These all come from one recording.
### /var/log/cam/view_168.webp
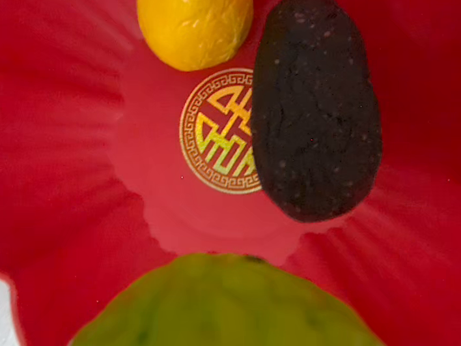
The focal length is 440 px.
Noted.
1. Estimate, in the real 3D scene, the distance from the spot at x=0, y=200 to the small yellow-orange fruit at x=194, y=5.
roughly 122 millimeters
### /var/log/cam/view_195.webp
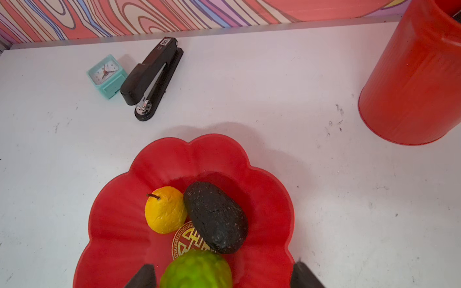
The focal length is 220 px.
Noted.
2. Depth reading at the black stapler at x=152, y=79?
About 363 millimeters.
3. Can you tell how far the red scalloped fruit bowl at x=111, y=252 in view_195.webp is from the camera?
Somewhere near 267 millimeters.
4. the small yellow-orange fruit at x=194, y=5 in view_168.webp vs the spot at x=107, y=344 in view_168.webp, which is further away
I think the small yellow-orange fruit at x=194, y=5 in view_168.webp.
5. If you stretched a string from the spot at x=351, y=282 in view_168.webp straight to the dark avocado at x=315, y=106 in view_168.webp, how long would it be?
I'd say 86 millimeters.
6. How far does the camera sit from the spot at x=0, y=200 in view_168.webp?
About 201 millimeters.
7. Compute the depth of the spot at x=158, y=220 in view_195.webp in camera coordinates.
252 millimeters or so.
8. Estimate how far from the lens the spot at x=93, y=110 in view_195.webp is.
It's roughly 414 millimeters from the lens.
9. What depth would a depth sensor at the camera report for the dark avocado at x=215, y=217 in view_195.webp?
Estimated at 231 millimeters.
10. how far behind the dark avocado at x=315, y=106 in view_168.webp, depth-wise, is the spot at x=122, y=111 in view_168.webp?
That's about 63 millimeters.
